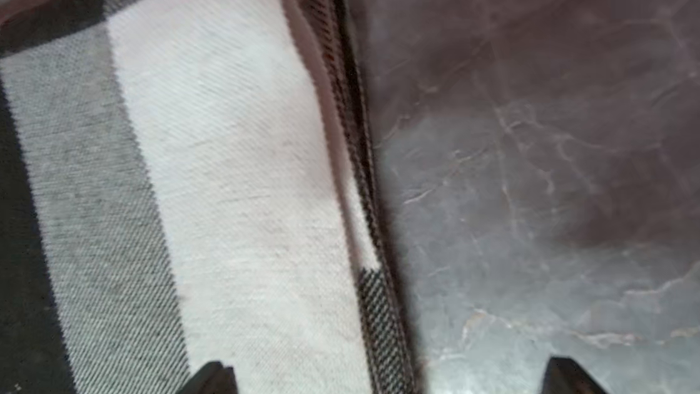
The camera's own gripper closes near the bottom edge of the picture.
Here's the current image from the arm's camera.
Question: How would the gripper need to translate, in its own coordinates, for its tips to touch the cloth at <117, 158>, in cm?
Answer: left 10.8, up 1.0, forward 8.5

